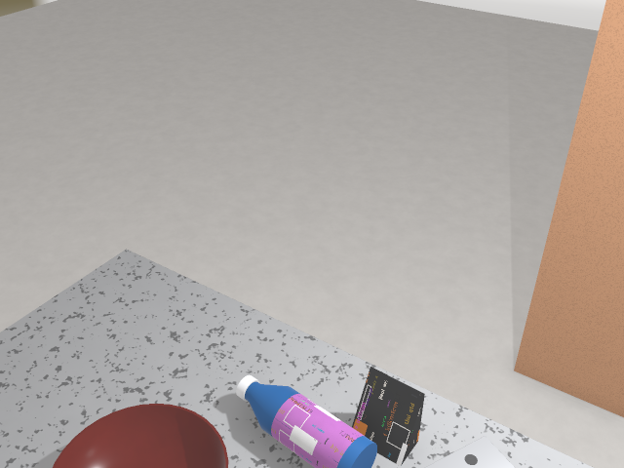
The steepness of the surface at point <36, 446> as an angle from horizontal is 0 degrees.
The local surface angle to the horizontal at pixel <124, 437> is 49 degrees.
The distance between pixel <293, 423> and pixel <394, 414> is 4.7 inches.
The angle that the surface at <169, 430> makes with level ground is 50 degrees.
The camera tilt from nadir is 55 degrees.
